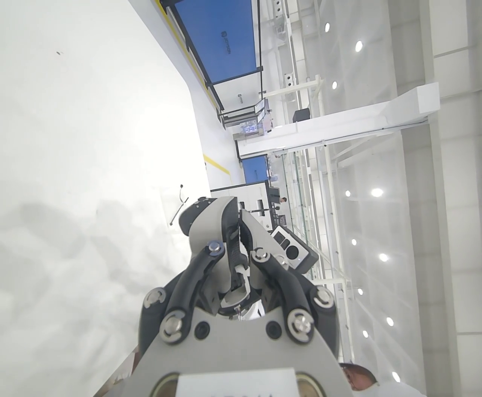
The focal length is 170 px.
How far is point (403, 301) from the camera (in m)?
2.875
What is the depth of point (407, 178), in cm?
264.9
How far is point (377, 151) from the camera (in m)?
3.022
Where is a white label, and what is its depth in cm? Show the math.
Position in the image: (265, 382)
Edge pixels: (178, 382), (296, 382)
Apparent size = 296 - 178 = 118 px
Real size ≈ 3.3 cm
Depth = focal length * real size / apparent size = 170 * 3.3 / 118 = 4.8 cm
